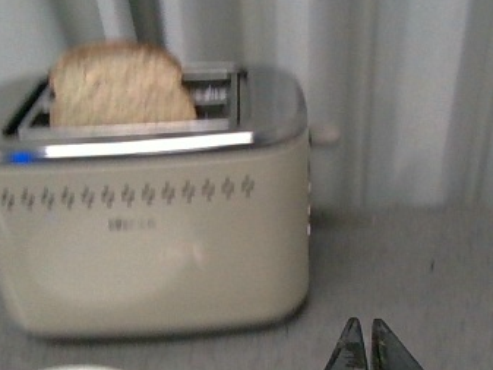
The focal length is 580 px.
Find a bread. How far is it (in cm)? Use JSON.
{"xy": [104, 82], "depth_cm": 40.5}
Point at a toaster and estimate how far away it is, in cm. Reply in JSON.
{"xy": [163, 228], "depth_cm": 40.5}
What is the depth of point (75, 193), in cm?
38.3
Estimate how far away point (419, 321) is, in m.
0.491
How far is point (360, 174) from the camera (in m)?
0.671
